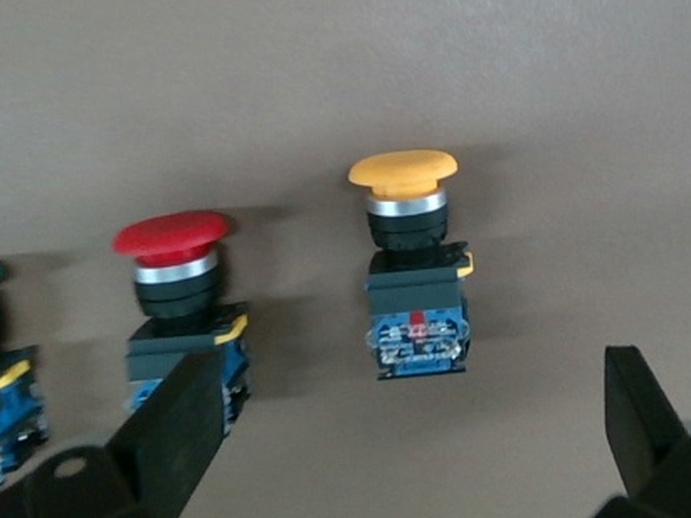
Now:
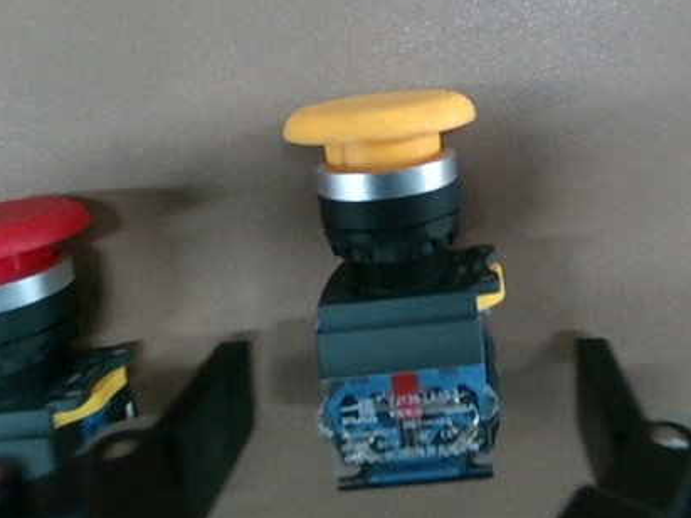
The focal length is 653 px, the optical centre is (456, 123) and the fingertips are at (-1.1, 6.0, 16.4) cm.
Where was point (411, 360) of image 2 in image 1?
[420, 305]
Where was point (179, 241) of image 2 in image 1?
[275, 238]
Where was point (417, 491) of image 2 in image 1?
[423, 380]
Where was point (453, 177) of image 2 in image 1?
[444, 203]
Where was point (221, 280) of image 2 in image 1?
[302, 261]
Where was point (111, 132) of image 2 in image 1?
[234, 172]
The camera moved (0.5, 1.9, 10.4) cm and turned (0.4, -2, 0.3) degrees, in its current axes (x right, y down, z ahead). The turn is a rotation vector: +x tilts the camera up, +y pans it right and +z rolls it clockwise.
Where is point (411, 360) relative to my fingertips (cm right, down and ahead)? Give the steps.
Same point in image 1: (420, 305)
Lens distortion: small
Corrected for the turn = (420, 305) rotated by (-0.4, 2, -0.3) degrees = (444, 310)
Disparity in y = 310 - 360 = -50 px
Pixels from centre = 310 - 123 = 187 px
Depth = (focal length * move down - pixels from centre * move ahead) / disparity = (653 * 1.9 - 187 * 10.4) / (-50) = (1240.7 - 1944.8) / (-50) = -704.1 / (-50) = 14.1 cm
Right of the camera = (x - centre x) * depth / focal length = (411 - 456) * 14.1 / 653 = -1.0 cm
Down from the camera = (y - centre y) * depth / focal length = (360 - 123) * 14.1 / 653 = 5.1 cm
Offset = (right, down, depth) - fingertips = (-1.0, 5.1, 14.1) - (-1.1, 6.0, 16.4) = (0.1, -0.9, -2.3) cm
Between the fingers? maybe
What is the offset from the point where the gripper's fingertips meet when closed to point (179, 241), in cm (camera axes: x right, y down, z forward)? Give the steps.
Same point in image 1: (275, 238)
Lens distortion: small
Corrected for the turn = (275, 238) rotated by (-0.4, 2, -0.3) degrees = (300, 243)
Disparity in x = 300 - 179 = 121 px
Pixels from centre = 300 - 456 = -156 px
Depth = (focal length * move right - pixels from centre * move ahead) / disparity = (653 * 0.5 - (-156) * 10.4) / 121 = (326.5 - (-1622.4)) / 121 = 1948.9 / 121 = 16.1 cm
Right of the camera = (x - centre x) * depth / focal length = (179 - 456) * 16.1 / 653 = -6.8 cm
Down from the camera = (y - centre y) * depth / focal length = (241 - 123) * 16.1 / 653 = 2.9 cm
Offset = (right, down, depth) - fingertips = (-6.8, 2.9, 16.1) - (-1.1, 6.0, 16.4) = (-5.7, -3.1, -0.3) cm
Between the fingers? no
